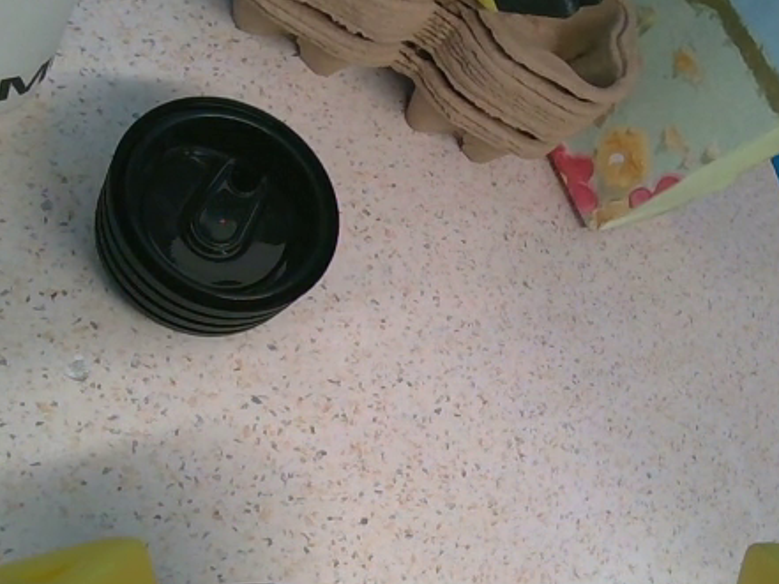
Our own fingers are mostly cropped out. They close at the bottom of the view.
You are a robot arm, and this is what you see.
**Question:** Quick one: lateral offset from the jaws to the black lid at (216, 210)?
(A) 4 inches right
(B) 4 inches left
**Answer:** B

**Question:** How far ahead along the tool axis is the black lid at (216, 210) from the TCP?
(A) 2 inches
(B) 4 inches
(C) 8 inches
(D) 1 inch
**Answer:** C

